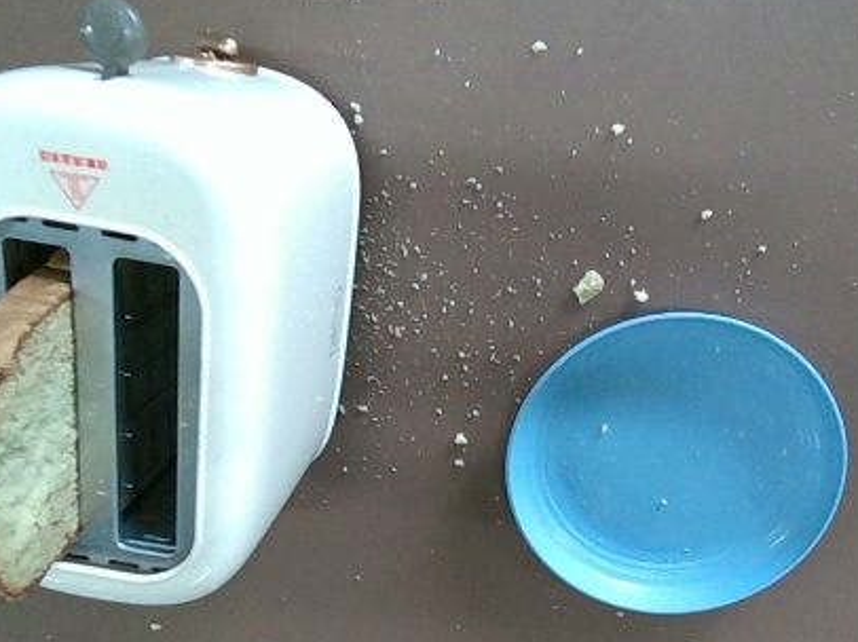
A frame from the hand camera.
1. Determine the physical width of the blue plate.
That'd be about 0.195 meters.
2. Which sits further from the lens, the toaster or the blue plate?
The blue plate sits farther back.
